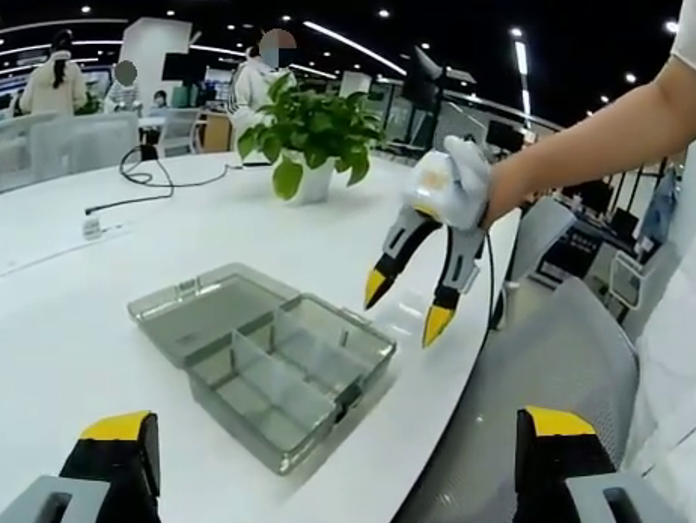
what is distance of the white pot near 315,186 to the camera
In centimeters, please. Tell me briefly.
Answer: From the viewpoint of this photo, the white pot near 315,186 is 77.0 cm away.
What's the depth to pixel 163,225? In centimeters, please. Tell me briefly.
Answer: Pixel 163,225 lies at roughly 52.9 cm from the camera.
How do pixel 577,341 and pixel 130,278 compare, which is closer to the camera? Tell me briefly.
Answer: Of pixel 577,341 and pixel 130,278, the lower depth value goes to pixel 577,341.
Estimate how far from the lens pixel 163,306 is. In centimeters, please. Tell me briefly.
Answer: Pixel 163,306 sits 29.8 cm from the camera.
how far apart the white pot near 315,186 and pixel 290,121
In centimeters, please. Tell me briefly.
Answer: The actual distance between the white pot near 315,186 and pixel 290,121 is close to 17.4 cm.
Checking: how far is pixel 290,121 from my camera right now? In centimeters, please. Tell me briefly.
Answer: Pixel 290,121 sits 68.2 cm from the camera.
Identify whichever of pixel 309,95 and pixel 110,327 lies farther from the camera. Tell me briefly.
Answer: Comparing how far pixel 309,95 and pixel 110,327 are from the camera, the farther is pixel 309,95.
